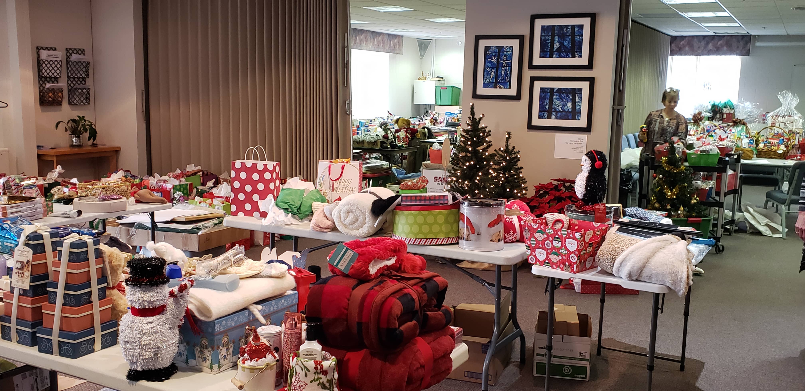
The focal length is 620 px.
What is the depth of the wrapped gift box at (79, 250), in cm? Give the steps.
Endpoints: (57, 254), (100, 251)
Real size ~ 10.4 cm
Size in the image = sqrt((100 - 57)**2 + (254 - 251)**2) = 43 px
Depth = focal length * real size / size in the image = 620 * 10.4 / 43 = 150.0 cm
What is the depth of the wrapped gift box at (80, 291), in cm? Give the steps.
Endpoints: (48, 295), (105, 289)
Real size ~ 14.0 cm
Size in the image = sqrt((105 - 48)**2 + (295 - 289)**2) = 57 px
Depth = focal length * real size / size in the image = 620 * 14.0 / 57 = 152.3 cm
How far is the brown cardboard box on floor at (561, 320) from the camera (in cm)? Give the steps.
Endpoints: (538, 321), (579, 321)
Real size ~ 20.7 cm
Size in the image = 579 - 538 = 41 px
Depth = focal length * real size / size in the image = 620 * 20.7 / 41 = 313.0 cm
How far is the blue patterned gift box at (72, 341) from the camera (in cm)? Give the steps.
Endpoints: (37, 343), (117, 337)
Real size ~ 20.0 cm
Size in the image = sqrt((117 - 37)**2 + (343 - 337)**2) = 80 px
Depth = focal length * real size / size in the image = 620 * 20.0 / 80 = 155.0 cm
